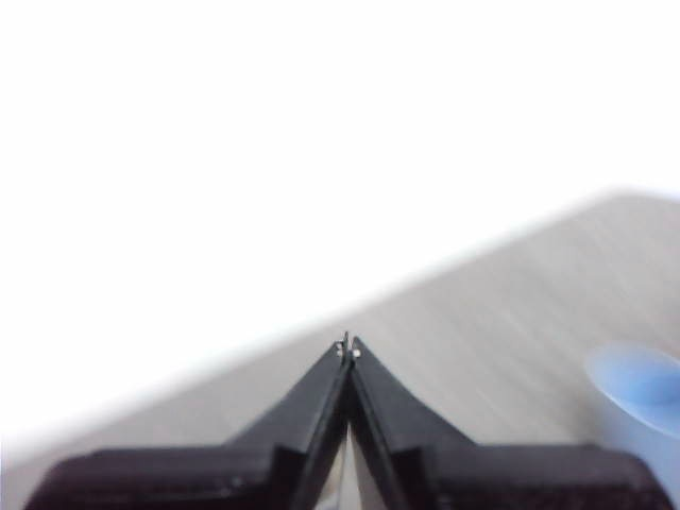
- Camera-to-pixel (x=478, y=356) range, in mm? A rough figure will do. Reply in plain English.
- The camera is separated from pixel (x=478, y=356) by 662 mm.
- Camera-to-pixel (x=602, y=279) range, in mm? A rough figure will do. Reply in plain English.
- The camera is separated from pixel (x=602, y=279) by 775 mm.
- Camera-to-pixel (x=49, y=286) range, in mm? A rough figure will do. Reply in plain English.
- The camera is separated from pixel (x=49, y=286) by 630 mm.
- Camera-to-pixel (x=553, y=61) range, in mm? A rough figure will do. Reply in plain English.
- The camera is separated from pixel (x=553, y=61) by 880 mm.
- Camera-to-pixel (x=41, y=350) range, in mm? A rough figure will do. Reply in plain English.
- The camera is separated from pixel (x=41, y=350) by 653 mm.
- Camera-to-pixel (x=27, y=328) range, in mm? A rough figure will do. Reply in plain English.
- The camera is separated from pixel (x=27, y=328) by 637 mm.
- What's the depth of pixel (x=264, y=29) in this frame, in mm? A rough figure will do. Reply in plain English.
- Looking through the camera, pixel (x=264, y=29) is about 636 mm away.
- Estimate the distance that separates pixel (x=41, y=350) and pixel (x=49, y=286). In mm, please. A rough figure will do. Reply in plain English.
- A string stretched from pixel (x=41, y=350) to pixel (x=49, y=286) would measure 94 mm.
